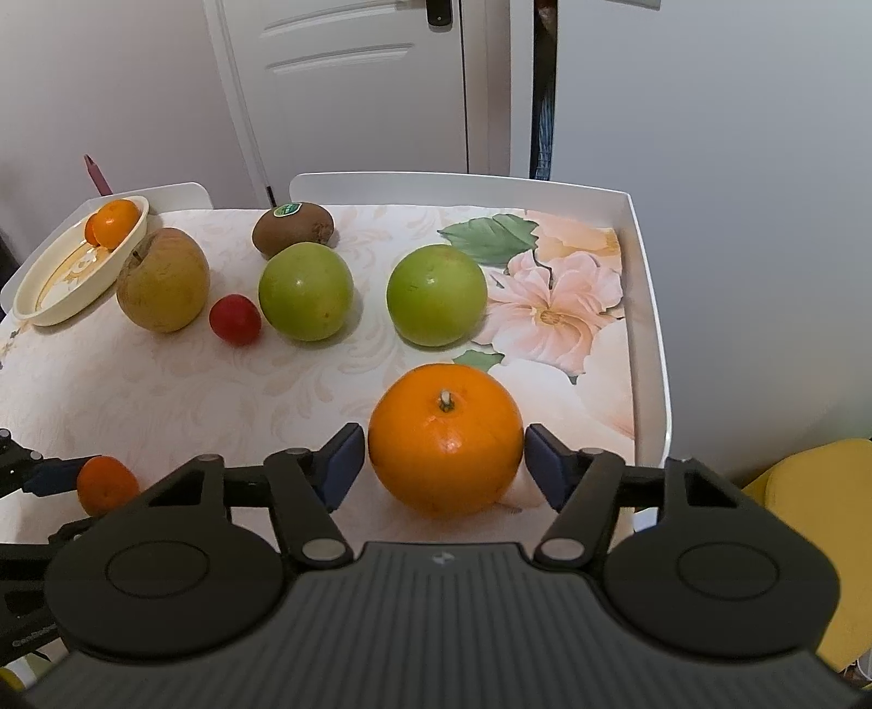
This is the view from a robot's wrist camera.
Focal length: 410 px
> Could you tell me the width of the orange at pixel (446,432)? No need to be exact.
0.05 m
